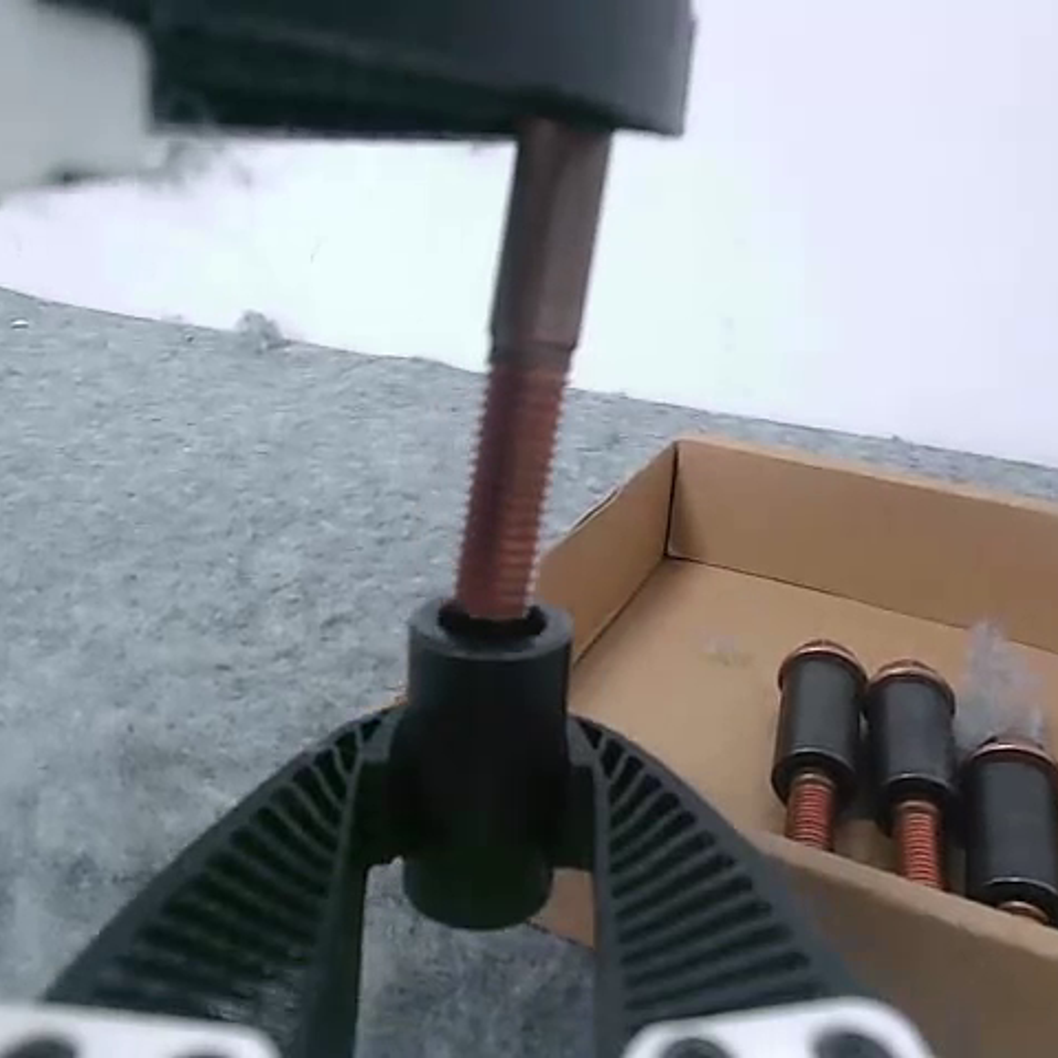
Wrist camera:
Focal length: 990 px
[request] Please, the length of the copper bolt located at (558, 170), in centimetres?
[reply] Approximately 4.9 cm
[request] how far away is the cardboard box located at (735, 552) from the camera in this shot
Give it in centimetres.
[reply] Approximately 29.7 cm
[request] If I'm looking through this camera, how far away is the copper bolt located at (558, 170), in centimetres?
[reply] Approximately 9.0 cm
